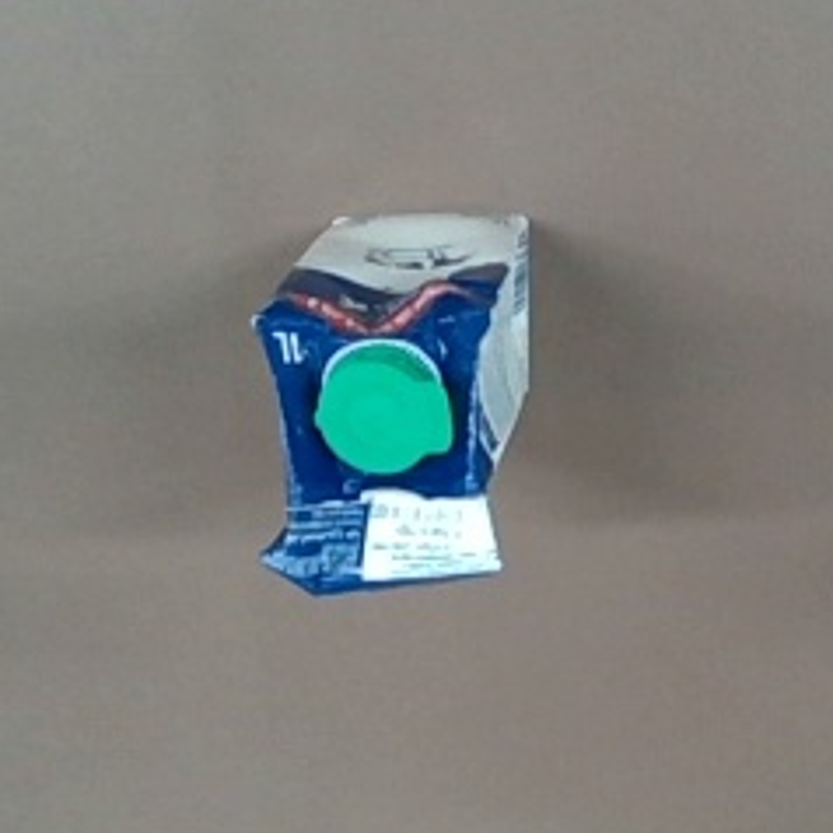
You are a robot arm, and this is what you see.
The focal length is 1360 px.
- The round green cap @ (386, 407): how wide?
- A grasp on the round green cap @ (386, 407) requires a jaw opening of about 3.4 cm.
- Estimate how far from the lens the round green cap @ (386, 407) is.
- From the viewpoint of this photo, the round green cap @ (386, 407) is 33.8 cm away.
